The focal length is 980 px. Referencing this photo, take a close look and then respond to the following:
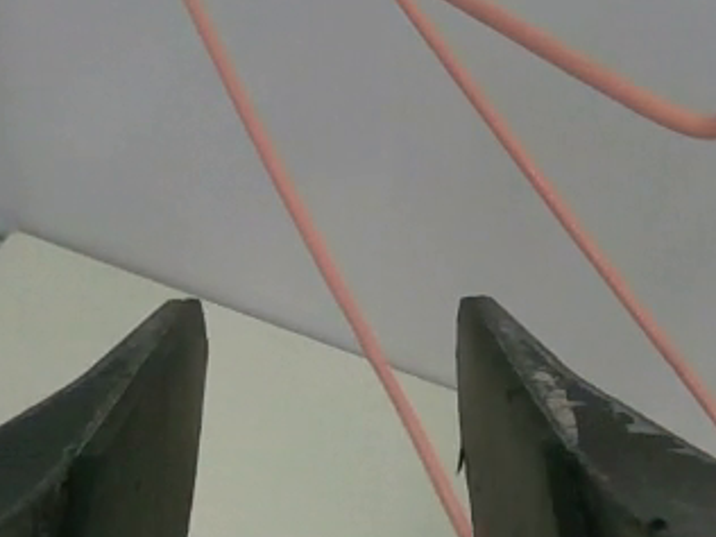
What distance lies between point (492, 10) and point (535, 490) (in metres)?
0.41

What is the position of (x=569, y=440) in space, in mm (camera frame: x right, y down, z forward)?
(19, 16, 91)

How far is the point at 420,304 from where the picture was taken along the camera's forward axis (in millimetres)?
639

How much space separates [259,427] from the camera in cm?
63.4

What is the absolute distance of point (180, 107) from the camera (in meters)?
0.58

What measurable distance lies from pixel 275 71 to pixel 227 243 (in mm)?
149

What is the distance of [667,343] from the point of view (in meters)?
0.59

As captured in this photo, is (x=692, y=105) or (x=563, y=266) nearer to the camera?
(x=692, y=105)

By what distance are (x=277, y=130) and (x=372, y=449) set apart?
0.22 metres

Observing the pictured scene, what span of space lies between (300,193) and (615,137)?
194 millimetres

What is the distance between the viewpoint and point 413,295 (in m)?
0.63

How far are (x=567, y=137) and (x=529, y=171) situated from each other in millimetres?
29

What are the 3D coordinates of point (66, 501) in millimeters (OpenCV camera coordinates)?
(-23, 19, 79)

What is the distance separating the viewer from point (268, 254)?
64.8cm

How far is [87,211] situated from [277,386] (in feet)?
0.58

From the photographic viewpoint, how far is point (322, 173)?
0.58 m

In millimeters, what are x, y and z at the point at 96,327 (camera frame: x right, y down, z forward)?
(-177, 39, 661)

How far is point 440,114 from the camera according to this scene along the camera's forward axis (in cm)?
53.1

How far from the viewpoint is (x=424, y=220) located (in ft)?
1.93
